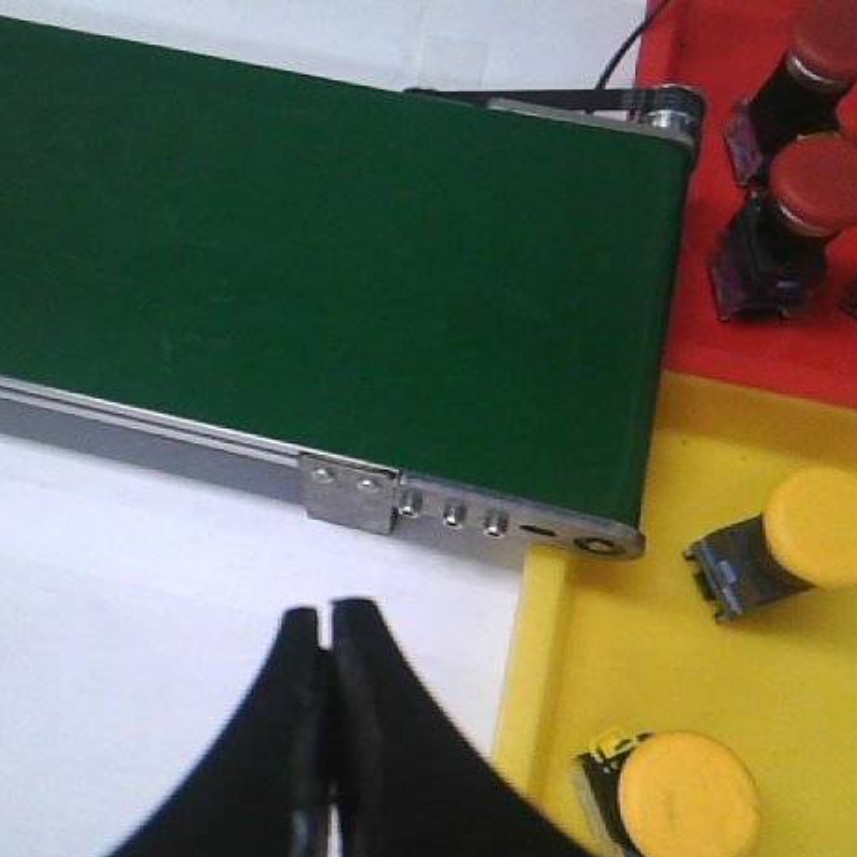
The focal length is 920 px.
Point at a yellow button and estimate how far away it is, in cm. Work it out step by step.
Position in the image: (686, 790)
Opposite edges: (619, 805), (757, 805)
Size in pixels = 757 - 619 = 138 px
Real size ≈ 3.7 cm
Distance = focal length · real size / size in pixels = 920 · 3.7 / 138 = 24.7 cm
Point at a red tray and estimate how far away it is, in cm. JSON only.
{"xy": [720, 47], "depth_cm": 44.4}
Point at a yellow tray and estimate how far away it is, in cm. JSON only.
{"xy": [809, 684], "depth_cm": 33.4}
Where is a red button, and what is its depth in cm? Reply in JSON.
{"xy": [839, 36], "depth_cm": 34.7}
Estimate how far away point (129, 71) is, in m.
0.359
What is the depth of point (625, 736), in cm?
30.6
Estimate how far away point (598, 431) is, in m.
0.300
